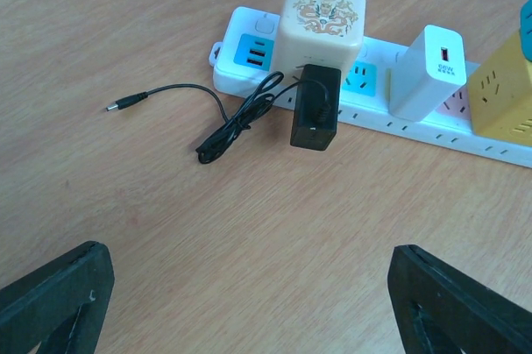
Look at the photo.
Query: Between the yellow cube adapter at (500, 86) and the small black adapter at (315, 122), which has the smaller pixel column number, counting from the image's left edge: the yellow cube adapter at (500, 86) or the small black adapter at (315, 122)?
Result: The small black adapter.
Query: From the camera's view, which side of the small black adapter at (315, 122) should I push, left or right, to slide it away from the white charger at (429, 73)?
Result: Right.
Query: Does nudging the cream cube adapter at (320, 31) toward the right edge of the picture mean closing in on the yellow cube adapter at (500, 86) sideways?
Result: Yes.
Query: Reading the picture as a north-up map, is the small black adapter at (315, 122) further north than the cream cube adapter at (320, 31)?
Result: No.
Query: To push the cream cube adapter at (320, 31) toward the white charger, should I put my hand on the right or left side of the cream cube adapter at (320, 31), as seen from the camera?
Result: Left.
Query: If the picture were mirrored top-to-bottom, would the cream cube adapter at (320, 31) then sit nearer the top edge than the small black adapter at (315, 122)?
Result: No.
